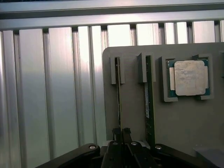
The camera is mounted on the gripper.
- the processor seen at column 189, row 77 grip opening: 0.049 metres
